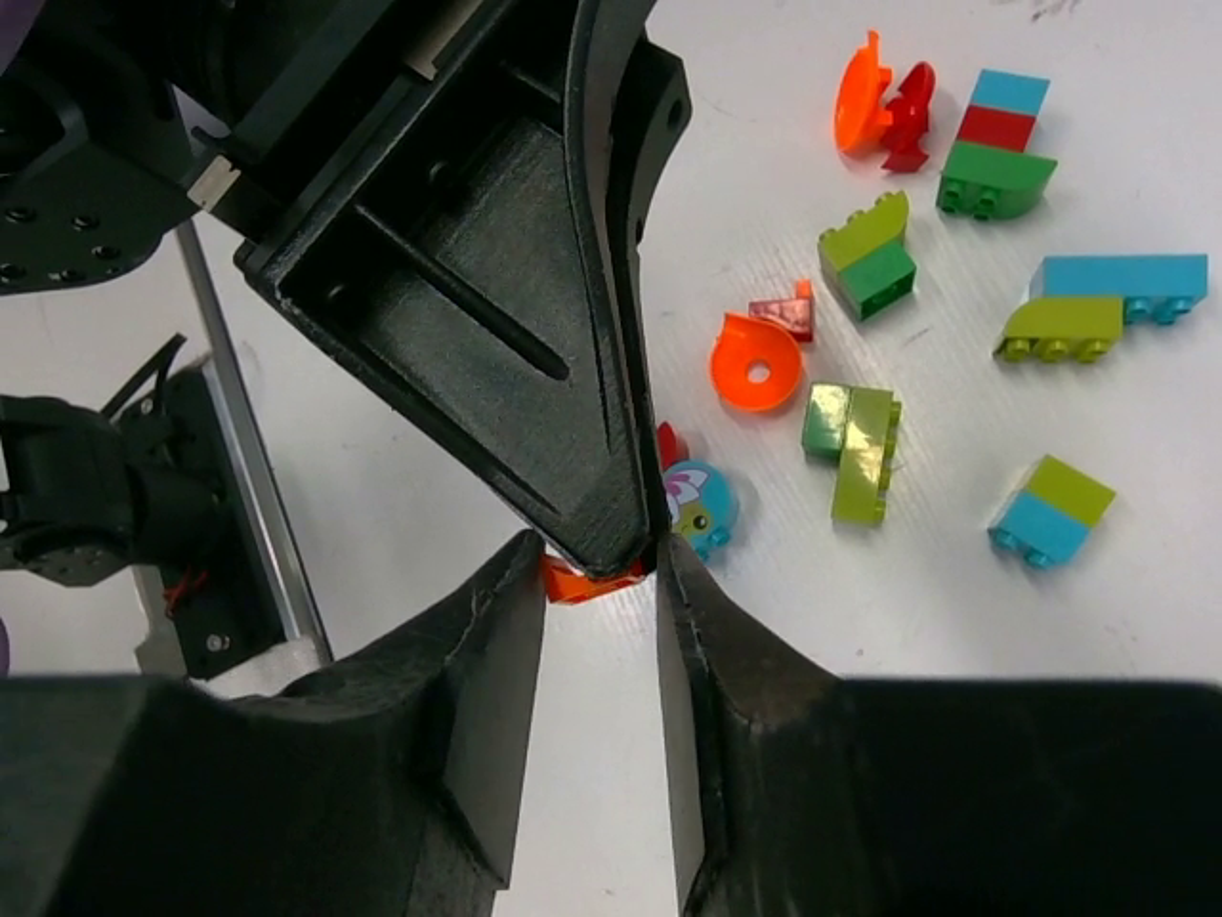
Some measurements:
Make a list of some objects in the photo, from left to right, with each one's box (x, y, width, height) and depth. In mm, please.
- green toy block: [802, 382, 50, 76]; 357 mm
- blue and green block: [802, 382, 99, 143]; 352 mm
- green toy block: [819, 191, 90, 82]; 365 mm
- blue and green block: [819, 191, 97, 130]; 363 mm
- green toy block: [825, 241, 91, 80]; 360 mm
- green toy block: [832, 388, 69, 137]; 350 mm
- red plastic toy: [880, 61, 56, 111]; 373 mm
- green toy block: [938, 141, 120, 79]; 353 mm
- blue and green block: [938, 69, 120, 153]; 352 mm
- red toy block: [957, 105, 80, 48]; 357 mm
- blue toy block: [970, 69, 80, 48]; 354 mm
- blue toy block: [989, 491, 101, 78]; 322 mm
- blue and green block: [989, 457, 126, 112]; 323 mm
- green toy block: [995, 296, 130, 67]; 329 mm
- green toy block: [1023, 455, 92, 72]; 321 mm
- blue toy block: [1035, 254, 174, 71]; 323 mm

